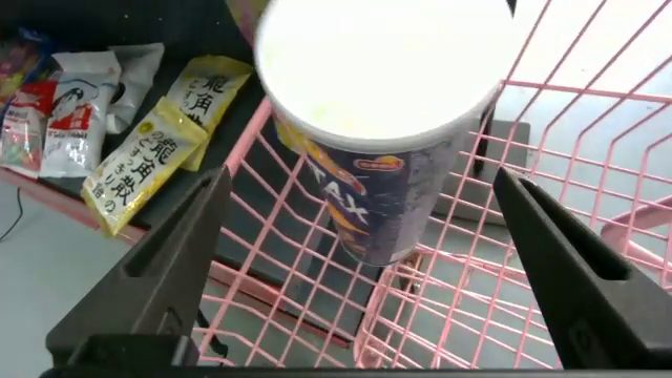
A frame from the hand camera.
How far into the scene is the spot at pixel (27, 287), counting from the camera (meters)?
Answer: 1.170
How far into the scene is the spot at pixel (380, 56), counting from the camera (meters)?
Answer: 0.091
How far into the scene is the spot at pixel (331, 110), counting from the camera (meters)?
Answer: 0.089
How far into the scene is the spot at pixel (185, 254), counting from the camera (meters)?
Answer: 0.084
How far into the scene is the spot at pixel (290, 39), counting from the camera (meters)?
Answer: 0.098
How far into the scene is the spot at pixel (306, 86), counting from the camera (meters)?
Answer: 0.092
